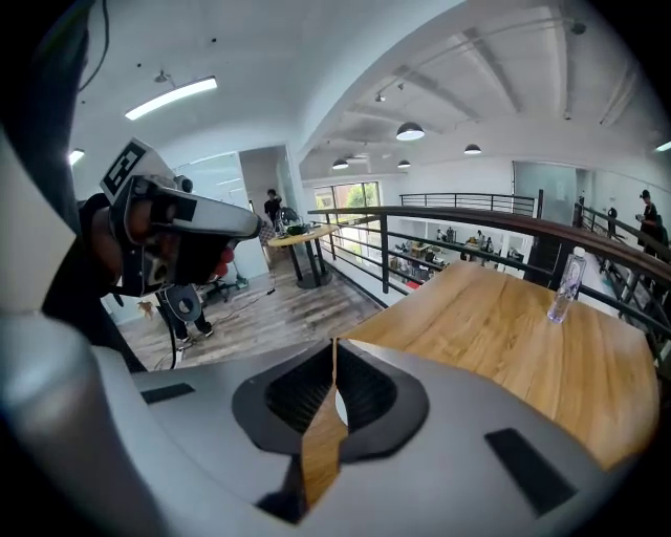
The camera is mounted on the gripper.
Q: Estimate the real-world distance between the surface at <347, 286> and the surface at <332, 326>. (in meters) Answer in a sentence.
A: The real-world distance between the surface at <347, 286> and the surface at <332, 326> is approximately 0.70 m.
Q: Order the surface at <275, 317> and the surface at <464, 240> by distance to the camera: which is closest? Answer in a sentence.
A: Looking at the surface at <275, 317> and the surface at <464, 240>, what sits nearer the lens is the surface at <275, 317>.
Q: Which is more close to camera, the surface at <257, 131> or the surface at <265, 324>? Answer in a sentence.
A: The nearer to the camera, of the surface at <257, 131> and the surface at <265, 324>, is the surface at <265, 324>.
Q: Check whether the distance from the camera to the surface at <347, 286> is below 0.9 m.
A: nope
